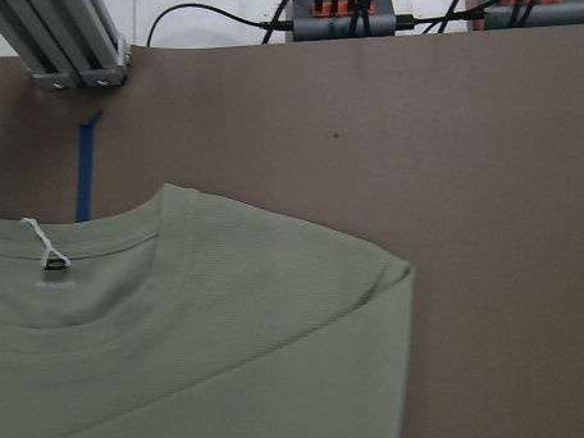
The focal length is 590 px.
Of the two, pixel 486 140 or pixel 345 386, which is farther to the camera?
pixel 486 140

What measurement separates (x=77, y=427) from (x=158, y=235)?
137 mm

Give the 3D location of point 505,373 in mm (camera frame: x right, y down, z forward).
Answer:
(141, 102, 400)

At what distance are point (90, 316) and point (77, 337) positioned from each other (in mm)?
16

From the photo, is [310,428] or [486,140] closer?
[310,428]

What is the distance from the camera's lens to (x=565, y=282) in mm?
415

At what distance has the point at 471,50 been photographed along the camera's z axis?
17.96 inches

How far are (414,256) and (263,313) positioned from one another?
0.112m

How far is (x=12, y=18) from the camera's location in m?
0.354

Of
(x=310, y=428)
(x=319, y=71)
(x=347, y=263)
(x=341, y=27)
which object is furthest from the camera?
(x=341, y=27)

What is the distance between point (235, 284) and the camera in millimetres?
411

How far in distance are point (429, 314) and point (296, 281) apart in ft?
0.306

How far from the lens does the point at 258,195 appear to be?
0.426 meters

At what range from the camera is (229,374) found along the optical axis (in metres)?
0.395

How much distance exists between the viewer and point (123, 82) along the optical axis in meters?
0.442

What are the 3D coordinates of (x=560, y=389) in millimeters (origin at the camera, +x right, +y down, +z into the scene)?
(176, 112, 398)

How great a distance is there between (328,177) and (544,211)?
15.4 cm

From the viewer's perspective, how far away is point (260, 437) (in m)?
0.386

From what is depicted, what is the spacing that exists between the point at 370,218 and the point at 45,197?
23.6 centimetres

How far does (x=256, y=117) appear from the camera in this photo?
0.441 meters

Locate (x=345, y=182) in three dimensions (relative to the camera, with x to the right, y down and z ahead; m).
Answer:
(0.038, -0.026, 0.430)

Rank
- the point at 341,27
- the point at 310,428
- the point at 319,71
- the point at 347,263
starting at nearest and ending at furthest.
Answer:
the point at 310,428 → the point at 347,263 → the point at 319,71 → the point at 341,27

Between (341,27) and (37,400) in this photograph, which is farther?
(341,27)
